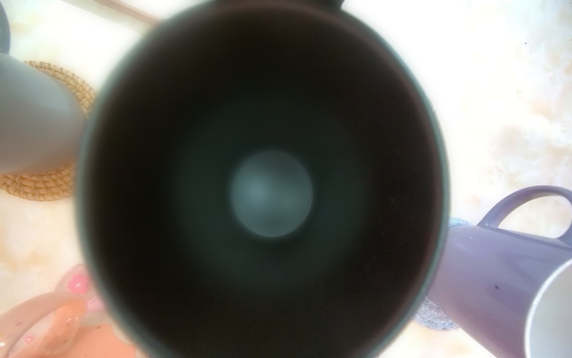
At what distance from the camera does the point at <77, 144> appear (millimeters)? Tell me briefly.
Around 168 millimeters.

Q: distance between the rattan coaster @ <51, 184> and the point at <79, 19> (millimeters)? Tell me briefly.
About 134 millimeters.

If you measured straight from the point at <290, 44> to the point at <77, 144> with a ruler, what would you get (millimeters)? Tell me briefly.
approx 202 millimeters

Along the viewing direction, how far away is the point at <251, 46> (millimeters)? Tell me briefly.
Approximately 66 millimeters.

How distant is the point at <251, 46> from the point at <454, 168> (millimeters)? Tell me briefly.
Approximately 230 millimeters.

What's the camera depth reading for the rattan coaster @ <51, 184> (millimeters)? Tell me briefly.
Estimated at 172 millimeters.

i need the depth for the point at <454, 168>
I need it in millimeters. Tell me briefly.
About 203 millimeters.

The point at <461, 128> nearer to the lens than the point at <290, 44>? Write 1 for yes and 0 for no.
0

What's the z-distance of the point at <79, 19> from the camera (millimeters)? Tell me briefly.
171 millimeters, roughly.

